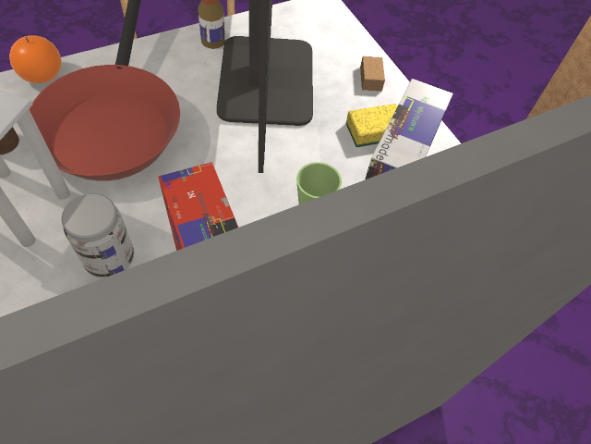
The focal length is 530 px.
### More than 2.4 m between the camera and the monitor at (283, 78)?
No.

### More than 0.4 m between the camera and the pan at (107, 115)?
Yes.

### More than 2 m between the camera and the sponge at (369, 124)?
No.

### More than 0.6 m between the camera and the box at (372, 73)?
Yes.

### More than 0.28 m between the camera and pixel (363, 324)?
Yes.

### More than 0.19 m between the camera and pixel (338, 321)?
Yes.

